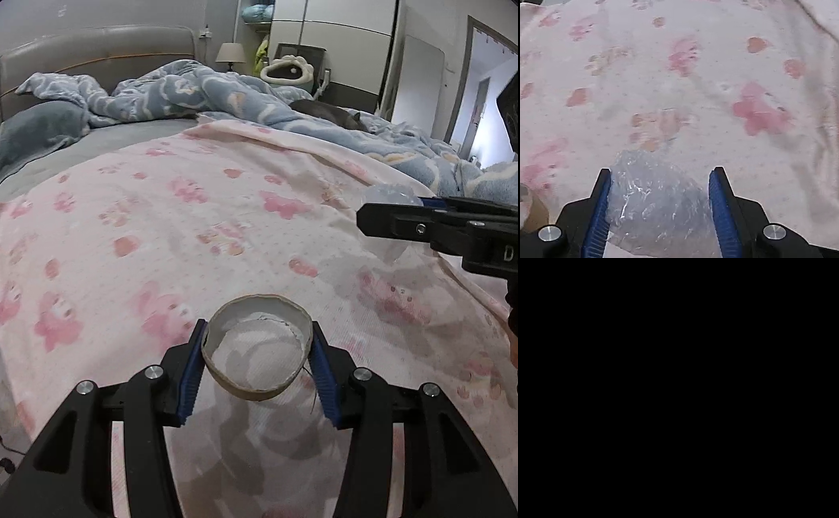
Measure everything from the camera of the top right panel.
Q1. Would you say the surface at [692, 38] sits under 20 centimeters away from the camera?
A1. Nope.

